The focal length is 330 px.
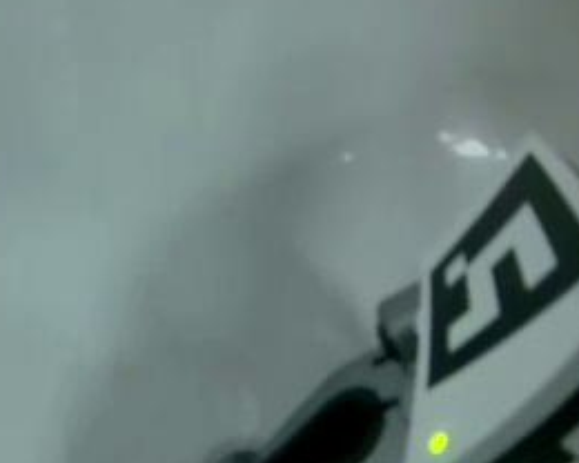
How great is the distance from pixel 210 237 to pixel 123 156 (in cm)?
7.4

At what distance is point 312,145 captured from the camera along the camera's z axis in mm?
257

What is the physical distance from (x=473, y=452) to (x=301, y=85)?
0.250 meters

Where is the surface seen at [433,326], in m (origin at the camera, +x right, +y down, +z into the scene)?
(0.046, 0.027, 0.104)

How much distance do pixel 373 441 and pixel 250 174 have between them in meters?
0.173

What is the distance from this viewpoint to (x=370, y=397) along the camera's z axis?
140 mm

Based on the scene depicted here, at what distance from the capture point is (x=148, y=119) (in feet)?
0.656

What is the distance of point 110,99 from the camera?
0.185m

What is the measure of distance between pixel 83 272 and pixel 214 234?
87 mm

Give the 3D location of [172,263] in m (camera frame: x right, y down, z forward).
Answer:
(-0.073, 0.018, 0.203)

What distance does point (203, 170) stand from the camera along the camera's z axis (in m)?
0.217

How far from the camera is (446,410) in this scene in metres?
0.072

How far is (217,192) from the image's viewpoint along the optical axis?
220mm

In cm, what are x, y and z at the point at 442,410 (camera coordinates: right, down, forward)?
(3.9, 4.0, 7.3)

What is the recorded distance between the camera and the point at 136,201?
0.197 m

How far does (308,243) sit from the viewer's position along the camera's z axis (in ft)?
0.801

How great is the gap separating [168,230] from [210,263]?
35 millimetres

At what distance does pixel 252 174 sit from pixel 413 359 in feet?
0.501
